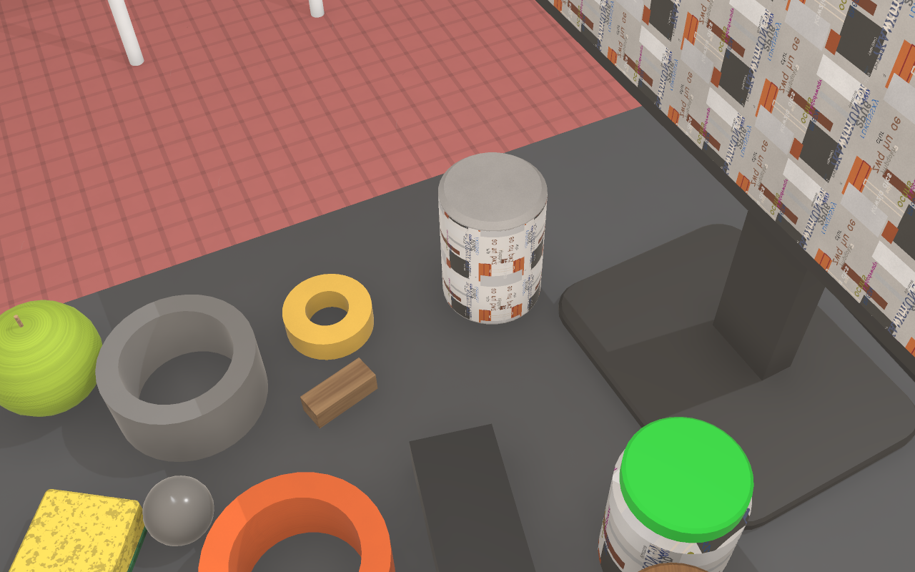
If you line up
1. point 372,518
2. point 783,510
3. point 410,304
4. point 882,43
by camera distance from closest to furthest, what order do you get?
1. point 882,43
2. point 372,518
3. point 783,510
4. point 410,304

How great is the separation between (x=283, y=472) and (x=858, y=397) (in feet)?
1.283

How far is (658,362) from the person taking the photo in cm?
67.3

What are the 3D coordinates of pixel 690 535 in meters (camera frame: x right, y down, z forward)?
(0.119, 0.127, 0.489)

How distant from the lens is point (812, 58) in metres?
0.484

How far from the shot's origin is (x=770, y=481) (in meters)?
0.613

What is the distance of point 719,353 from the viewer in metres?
0.677

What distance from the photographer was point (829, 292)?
722mm

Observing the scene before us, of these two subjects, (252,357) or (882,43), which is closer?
(882,43)

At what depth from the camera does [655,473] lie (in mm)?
507

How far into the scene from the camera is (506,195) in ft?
2.098

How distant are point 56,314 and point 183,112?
1.256 m

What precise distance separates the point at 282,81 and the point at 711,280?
4.361ft

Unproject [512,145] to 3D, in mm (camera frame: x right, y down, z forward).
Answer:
(101, -255, 1741)

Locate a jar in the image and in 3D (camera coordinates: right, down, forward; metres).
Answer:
(676, 498), at (0.114, 0.110, 0.498)

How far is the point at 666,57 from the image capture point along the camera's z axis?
59.8 centimetres

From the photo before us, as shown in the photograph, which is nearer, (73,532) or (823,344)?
(73,532)

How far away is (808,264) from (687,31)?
0.155m
